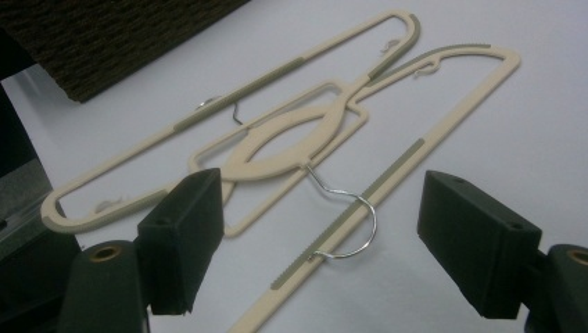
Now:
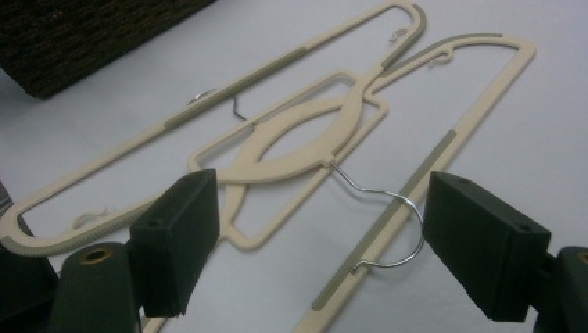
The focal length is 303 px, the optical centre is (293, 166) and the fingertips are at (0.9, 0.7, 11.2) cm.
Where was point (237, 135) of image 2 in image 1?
[233, 138]
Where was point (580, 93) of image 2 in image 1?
[552, 104]
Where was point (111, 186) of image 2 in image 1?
[127, 179]
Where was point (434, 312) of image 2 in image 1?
[373, 298]
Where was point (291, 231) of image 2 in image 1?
[266, 223]
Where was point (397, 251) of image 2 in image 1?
[351, 245]
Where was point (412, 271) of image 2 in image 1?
[361, 262]
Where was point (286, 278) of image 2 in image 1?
[255, 262]
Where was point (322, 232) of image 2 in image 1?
[291, 225]
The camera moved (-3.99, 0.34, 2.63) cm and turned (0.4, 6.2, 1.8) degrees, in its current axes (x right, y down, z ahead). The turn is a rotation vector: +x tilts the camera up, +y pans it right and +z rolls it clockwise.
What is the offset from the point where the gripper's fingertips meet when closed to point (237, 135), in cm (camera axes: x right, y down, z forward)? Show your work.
Same point in image 1: (233, 138)
Lens distortion: small
Corrected for the turn = (233, 138) rotated by (-0.4, -6.2, -1.8) degrees = (197, 142)
Shift in x = 197 − 237 = -40 px
Pixels from centre = 197 − 293 = -96 px
Depth = (focal length × move right − pixels from centre × move ahead) ÷ shift = (303 × (-3.99) − (-96) × 2.63) ÷ (-40) = (-1208.97 − (-252.48)) ÷ (-40) = -956.49 ÷ (-40) = 23.9 cm
Right of the camera = (x − centre x) × depth ÷ focal length = (237 − 293) × 23.9 ÷ 303 = -4.4 cm
Down from the camera = (y − centre y) × depth ÷ focal length = (135 − 166) × 23.9 ÷ 303 = -2.4 cm
From the fingertips = (right, down, depth) − fingertips = (-4.4, -2.4, 23.9) − (0.9, 0.7, 11.2) = (-5.3, -3.1, 12.7) cm
If I closed now, would that point be between the fingertips? no
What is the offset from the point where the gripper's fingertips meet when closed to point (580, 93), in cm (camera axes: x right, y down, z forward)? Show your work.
Same point in image 1: (552, 104)
Lens distortion: small
Corrected for the turn = (552, 104) rotated by (-0.4, -6.2, -1.8) degrees = (498, 104)
Shift in x = 498 − 580 = -82 px
Pixels from centre = 498 − 293 = 205 px
Depth = (focal length × move right − pixels from centre × move ahead) ÷ shift = (303 × (-3.99) − 205 × 2.63) ÷ (-82) = (-1208.97 − 539.15) ÷ (-82) = -1748.12 ÷ (-82) = 21.3 cm
Right of the camera ≈ 20.4 cm
Down from the camera ≈ -5.2 cm
From the fingertips = (right, down, depth) − fingertips = (20.4, -5.2, 21.3) − (0.9, 0.7, 11.2) = (19.5, -5.9, 10.1) cm
If I closed now, would that point be between the fingertips? no
